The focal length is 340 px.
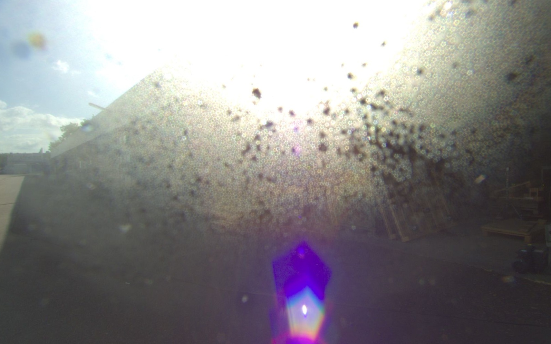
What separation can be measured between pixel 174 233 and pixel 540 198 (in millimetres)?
8228

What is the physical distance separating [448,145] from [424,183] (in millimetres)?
5163

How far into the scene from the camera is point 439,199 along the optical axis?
6.99 m

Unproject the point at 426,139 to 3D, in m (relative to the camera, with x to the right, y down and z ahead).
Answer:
(5.37, -1.11, 11.73)

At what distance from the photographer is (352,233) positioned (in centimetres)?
663

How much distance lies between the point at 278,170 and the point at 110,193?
14339mm

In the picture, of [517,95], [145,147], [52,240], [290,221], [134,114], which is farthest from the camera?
[145,147]

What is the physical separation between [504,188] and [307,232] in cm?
605

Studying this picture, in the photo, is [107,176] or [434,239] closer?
[434,239]

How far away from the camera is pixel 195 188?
51.6ft

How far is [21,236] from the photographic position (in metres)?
7.39

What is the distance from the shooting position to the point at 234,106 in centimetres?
2193

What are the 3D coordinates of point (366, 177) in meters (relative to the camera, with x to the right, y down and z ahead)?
(1.97, 0.11, 7.20)

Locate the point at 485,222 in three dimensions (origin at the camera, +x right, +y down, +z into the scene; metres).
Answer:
(4.81, 1.11, 7.46)

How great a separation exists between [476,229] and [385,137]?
3499 millimetres

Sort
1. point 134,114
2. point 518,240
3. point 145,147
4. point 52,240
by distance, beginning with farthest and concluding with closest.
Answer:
point 145,147
point 134,114
point 52,240
point 518,240

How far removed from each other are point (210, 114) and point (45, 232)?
18.0m

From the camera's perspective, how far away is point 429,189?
272 inches

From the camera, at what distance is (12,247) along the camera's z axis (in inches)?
253

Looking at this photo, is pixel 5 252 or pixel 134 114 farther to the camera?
pixel 134 114

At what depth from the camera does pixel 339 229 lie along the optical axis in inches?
276

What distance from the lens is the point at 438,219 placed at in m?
6.75
